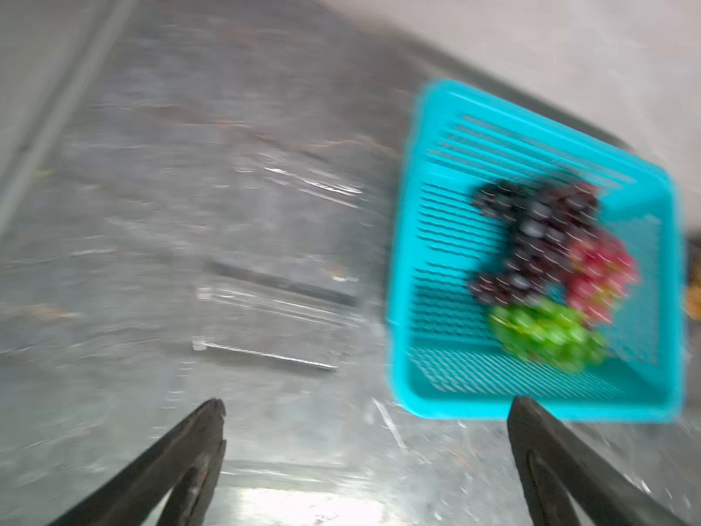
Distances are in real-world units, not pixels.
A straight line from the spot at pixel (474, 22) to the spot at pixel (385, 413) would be 41.2 cm long.
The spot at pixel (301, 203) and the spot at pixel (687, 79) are 43.8 cm apart.
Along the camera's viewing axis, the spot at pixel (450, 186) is 35.2 cm out.
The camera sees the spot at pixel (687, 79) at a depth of 29.0 cm.
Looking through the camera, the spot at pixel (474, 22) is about 30.6 cm away.
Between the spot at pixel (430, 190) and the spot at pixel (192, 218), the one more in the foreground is the spot at pixel (192, 218).
